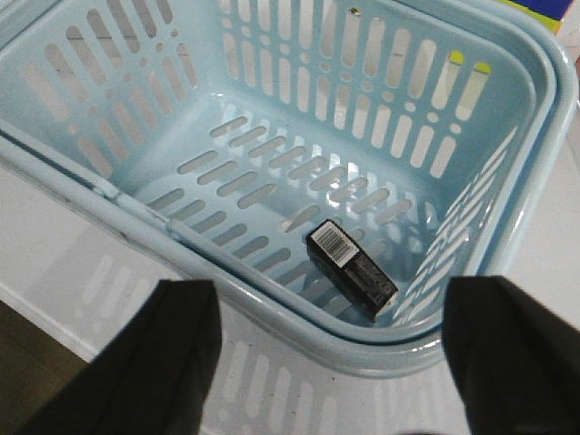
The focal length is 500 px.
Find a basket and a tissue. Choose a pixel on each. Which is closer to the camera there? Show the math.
Basket: at (506, 254), depth ≈ 22.2 cm
Tissue: at (351, 266), depth ≈ 34.8 cm
Comparison: 22.2 < 34.8
Closer: basket
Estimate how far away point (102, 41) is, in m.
0.350
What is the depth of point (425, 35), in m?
0.325
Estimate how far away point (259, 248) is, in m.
0.410
